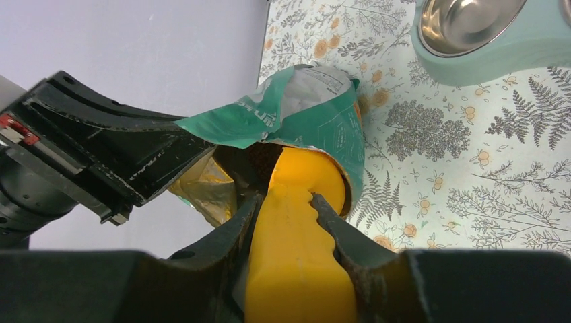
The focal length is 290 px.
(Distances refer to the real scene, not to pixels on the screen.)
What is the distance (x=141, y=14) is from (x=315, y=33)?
43.0 centimetres

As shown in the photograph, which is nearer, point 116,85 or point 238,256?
point 238,256

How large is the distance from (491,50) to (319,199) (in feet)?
0.977

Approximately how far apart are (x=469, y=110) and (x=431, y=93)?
5.9cm

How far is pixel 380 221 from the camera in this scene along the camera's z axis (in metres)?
0.451

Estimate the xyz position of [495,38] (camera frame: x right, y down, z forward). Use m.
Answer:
(0.217, -0.132, 0.302)

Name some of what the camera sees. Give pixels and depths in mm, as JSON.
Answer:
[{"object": "yellow-orange scoop", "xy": [303, 269], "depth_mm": 67}]

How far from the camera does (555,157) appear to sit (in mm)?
293

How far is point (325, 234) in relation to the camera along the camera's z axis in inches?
3.61

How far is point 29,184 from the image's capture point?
0.190 metres

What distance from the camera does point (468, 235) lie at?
349 millimetres

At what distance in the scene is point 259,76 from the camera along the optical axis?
0.809 m

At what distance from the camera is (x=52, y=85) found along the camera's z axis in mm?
189

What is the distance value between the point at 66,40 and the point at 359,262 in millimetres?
806

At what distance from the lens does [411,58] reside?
436mm

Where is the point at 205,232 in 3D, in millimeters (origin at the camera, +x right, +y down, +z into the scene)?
(-248, 204, 875)

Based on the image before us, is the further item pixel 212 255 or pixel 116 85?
pixel 116 85

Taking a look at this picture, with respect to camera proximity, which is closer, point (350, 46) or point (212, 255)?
point (212, 255)
